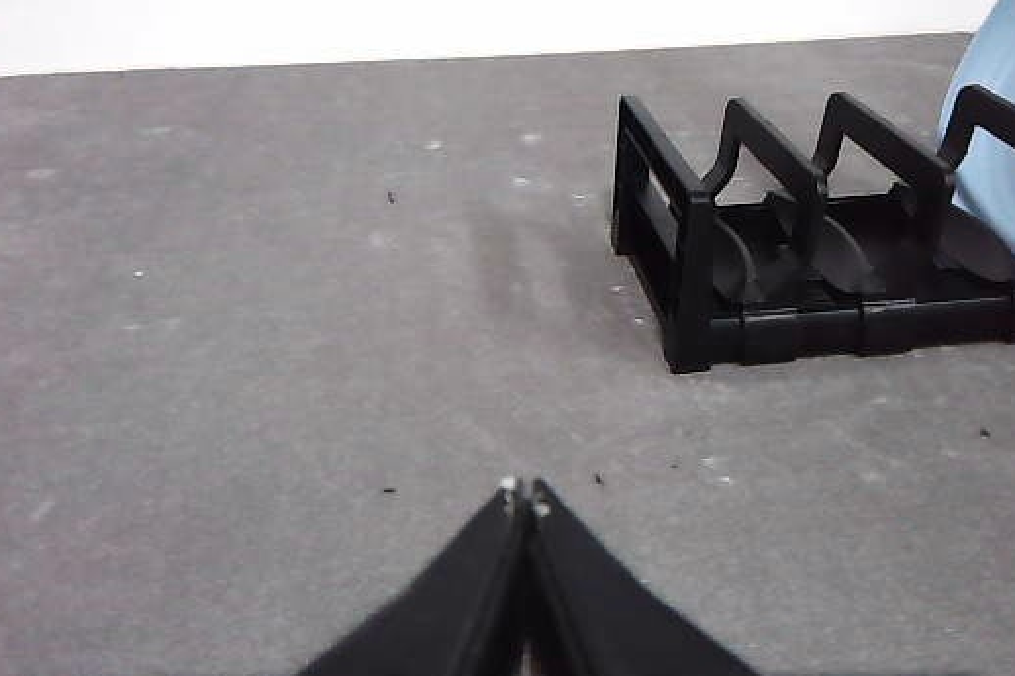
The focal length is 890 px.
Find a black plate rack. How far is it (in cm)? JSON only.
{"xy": [798, 271], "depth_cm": 36.3}
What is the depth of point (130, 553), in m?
0.281
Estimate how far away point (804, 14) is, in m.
0.786
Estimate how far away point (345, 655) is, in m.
0.083
